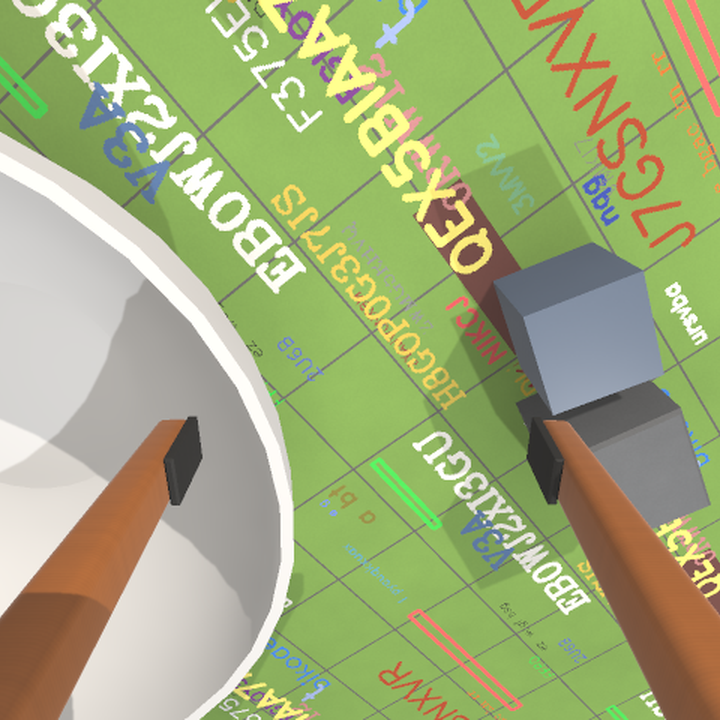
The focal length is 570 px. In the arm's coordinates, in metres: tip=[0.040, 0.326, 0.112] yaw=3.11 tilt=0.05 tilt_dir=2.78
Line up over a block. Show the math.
Block: at (581, 326)
Where the gripper would land: (355, 296)
Gap right in the picture ≈ 0.061 m
Gap up in the picture ≈ 0.002 m
Picture right, in the arm's axes = (cos(yaw), sin(yaw)) = (cos(3.11), sin(3.11)) = (-1.000, 0.032)
Picture up, in the arm's axes = (-sin(yaw), cos(yaw)) = (-0.032, -1.000)
Move = gap right × picture right + gap up × picture up = 0.061 × (-1.000, 0.032) + 0.002 × (-0.032, -1.000) = (-0.061, 0.000) m
Goal = tip + move = (0.040, 0.326) + (-0.061, 0.000) = (-0.021, 0.326) m
Length of the move = √((-0.061)² + 0.000²) = 0.061 m
Already lined up (within 0.02 m)? 0.061 ≥ 0.02, so no
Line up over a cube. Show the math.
Cube: at (638, 447)
Where the gripper would land: (355, 296)
Gap right in the picture ≈ 0.082 m
Gap up in the picture ≈ -0.033 m
Picture right, in the arm's axes = (cos(yaw), sin(yaw)) = (cos(3.11), sin(3.11)) = (-1.000, 0.032)
Picture up, in the arm's axes = (-sin(yaw), cos(yaw)) = (-0.032, -1.000)
Move = gap right × picture right + gap up × picture up = 0.082 × (-1.000, 0.032) + (-0.033) × (-0.032, -1.000) = (-0.081, 0.036) m
Goal = tip + move = (0.040, 0.326) + (-0.081, 0.036) = (-0.041, 0.362) m
Length of the move = √((-0.081)² + 0.036²) = 0.089 m
Already lined up (within 0.02 m)? 0.089 ≥ 0.02, so no
